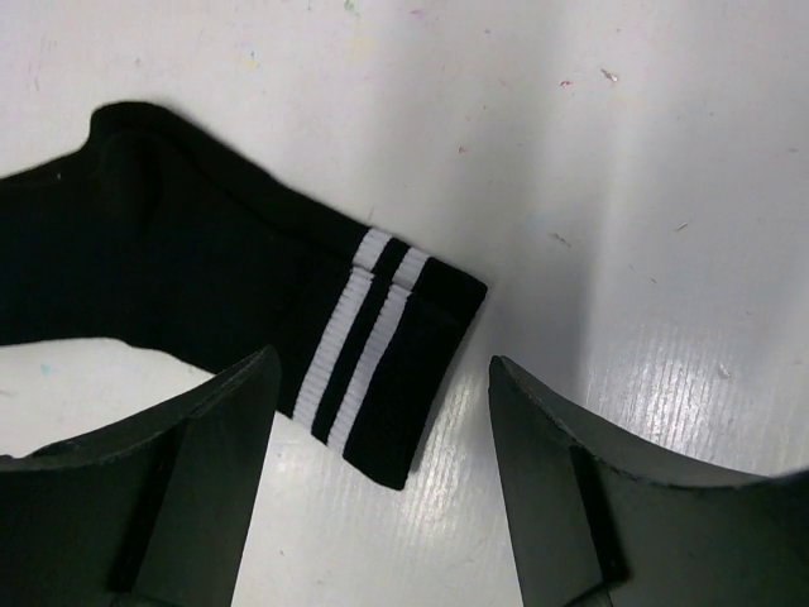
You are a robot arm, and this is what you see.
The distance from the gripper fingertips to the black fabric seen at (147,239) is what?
It measures 14.3 cm.

